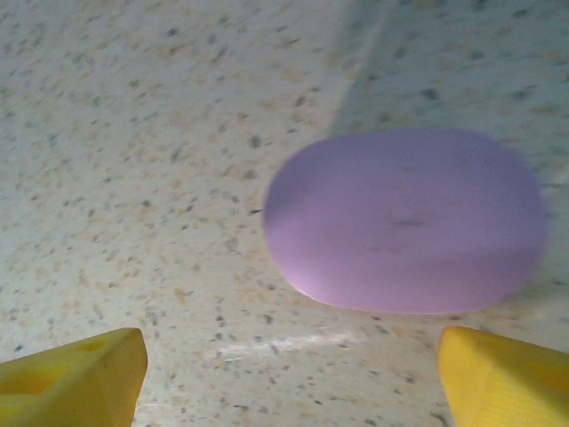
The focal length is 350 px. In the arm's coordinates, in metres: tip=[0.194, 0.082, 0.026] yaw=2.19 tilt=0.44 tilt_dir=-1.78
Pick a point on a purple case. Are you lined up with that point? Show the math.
Purple case: at (404, 223)
Where the gripper would land: (307, 319)
Offset right in the picture ≈ 0.028 m
Offset up in the picture ≈ 0.037 m
Picture right, in the arm's axes = (cos(yaw), sin(yaw)) = (cos(2.19), sin(2.19)) = (-0.580, 0.814)
Picture up, in the arm's axes = (-sin(yaw), cos(yaw)) = (-0.814, -0.580)
Move = offset right × picture right + offset up × picture up = 0.028 × (-0.580, 0.814) + 0.037 × (-0.814, -0.580) = (-0.046, 0.001) m
Target = tip + move = (0.194, 0.082) + (-0.046, 0.001) = (0.148, 0.083) m
Length of the move = √((-0.046)² + 0.001²) = 0.046 m
Lined up (within 0.02 m)? 0.046 ≥ 0.02, so no
